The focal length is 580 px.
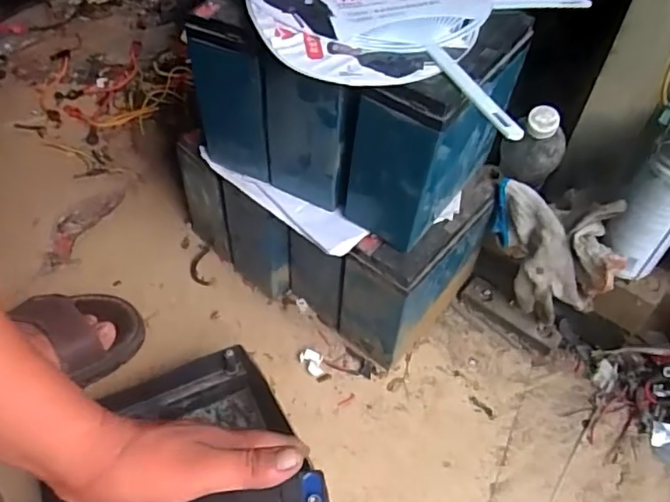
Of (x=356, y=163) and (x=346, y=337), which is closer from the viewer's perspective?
(x=356, y=163)

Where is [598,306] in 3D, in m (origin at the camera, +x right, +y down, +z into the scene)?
(0.288, 0.061, 0.639)

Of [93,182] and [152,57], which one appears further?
[152,57]

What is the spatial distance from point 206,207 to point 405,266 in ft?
0.923

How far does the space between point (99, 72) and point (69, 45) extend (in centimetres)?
12.5

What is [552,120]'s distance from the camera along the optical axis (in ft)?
1.959

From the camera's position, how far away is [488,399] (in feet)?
2.153

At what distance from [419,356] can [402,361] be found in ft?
0.071

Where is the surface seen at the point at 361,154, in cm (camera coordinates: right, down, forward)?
(2.4, -8.7, 52.2)

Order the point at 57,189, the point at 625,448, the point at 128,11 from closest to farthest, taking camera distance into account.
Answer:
the point at 625,448 → the point at 57,189 → the point at 128,11

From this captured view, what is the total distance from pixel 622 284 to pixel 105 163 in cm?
71.2

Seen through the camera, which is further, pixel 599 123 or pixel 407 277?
pixel 599 123

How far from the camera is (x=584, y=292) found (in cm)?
62.9

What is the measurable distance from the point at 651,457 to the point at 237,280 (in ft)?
1.670

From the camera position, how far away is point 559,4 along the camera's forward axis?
0.554 metres

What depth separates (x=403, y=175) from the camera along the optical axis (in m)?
0.503

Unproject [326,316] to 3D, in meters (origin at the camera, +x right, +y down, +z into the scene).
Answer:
(-0.010, 0.079, 0.700)

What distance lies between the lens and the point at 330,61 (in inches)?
17.77

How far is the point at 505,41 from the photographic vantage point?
1.640 ft

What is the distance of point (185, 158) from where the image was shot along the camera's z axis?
26.63 inches

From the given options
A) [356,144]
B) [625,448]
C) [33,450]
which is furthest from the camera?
[625,448]

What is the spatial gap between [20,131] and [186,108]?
0.258m

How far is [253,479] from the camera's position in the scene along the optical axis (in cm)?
35.7
